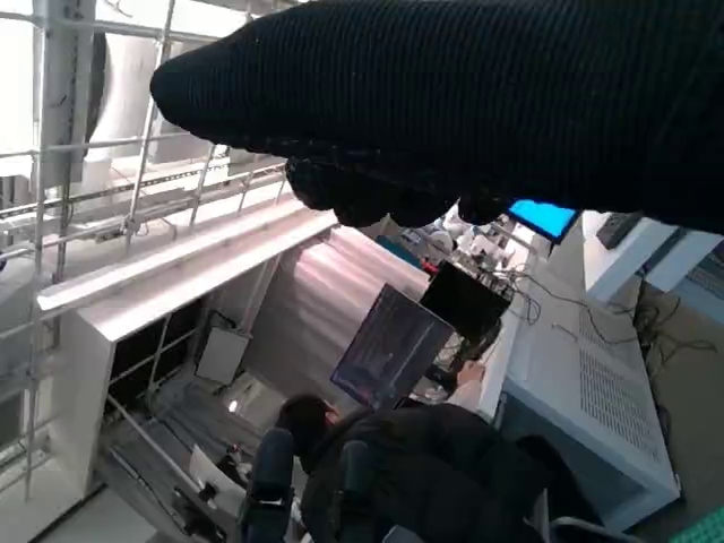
- Between the point at [637, 221] and the point at [313, 502], how far is it? I need it in feet. Round it.
- about 4 ft
- Depth-wise, the point at [637, 221] or the point at [345, 432]: which comes first?
- the point at [637, 221]
- I need to know if the point at [318, 501] is closer than 3.3 ft to the camera. True or false?
- false
- Please tell me the depth of the point at [355, 423] as seen from the camera. I need it in feet. Round it.
- about 5 ft
- Give me the depth of the point at [313, 502]. I need it in feet. Round it.
- about 5 ft
